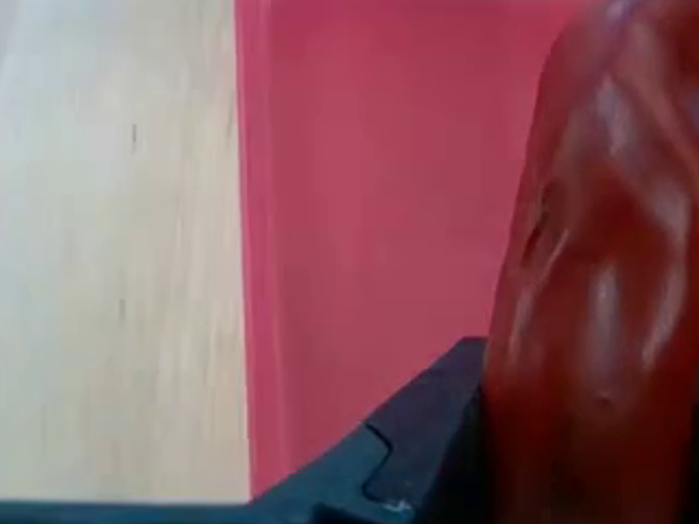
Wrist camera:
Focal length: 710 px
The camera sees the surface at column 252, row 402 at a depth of 7 in.
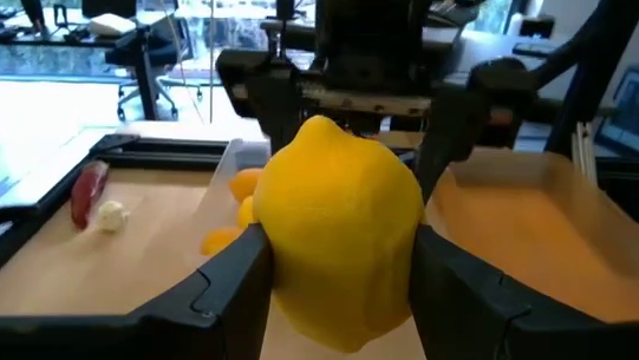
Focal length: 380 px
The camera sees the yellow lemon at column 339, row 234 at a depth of 3 in.
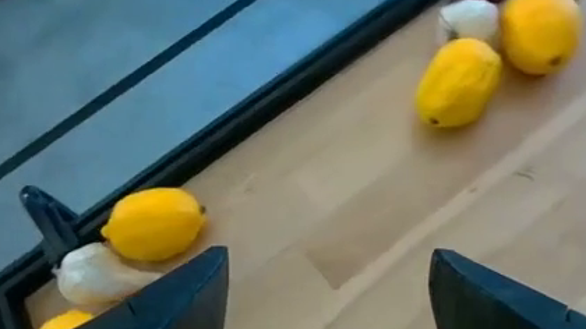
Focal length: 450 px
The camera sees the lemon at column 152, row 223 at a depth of 12 in.
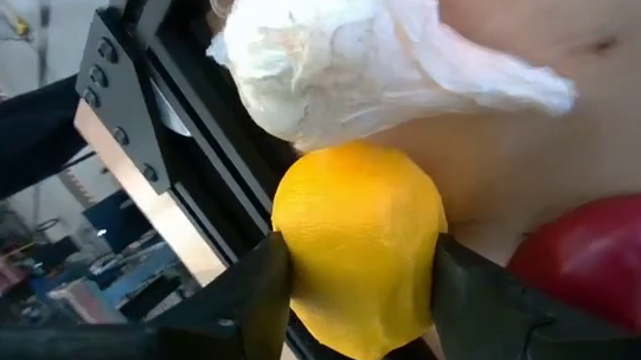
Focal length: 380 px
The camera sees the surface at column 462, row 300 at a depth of 3 in.
